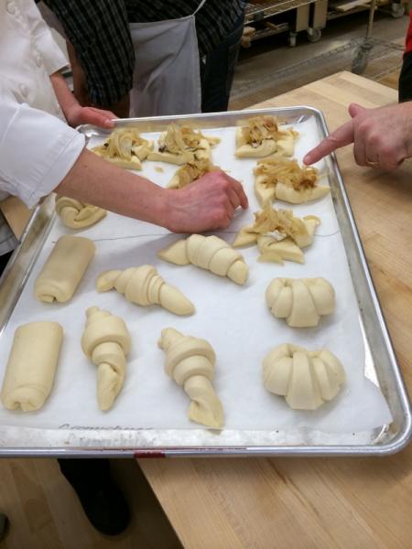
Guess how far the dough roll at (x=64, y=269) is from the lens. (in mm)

approximately 877 millimeters

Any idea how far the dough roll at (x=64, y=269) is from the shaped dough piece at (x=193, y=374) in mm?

approximately 254 millimeters

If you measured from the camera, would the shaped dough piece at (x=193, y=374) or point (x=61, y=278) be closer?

the shaped dough piece at (x=193, y=374)

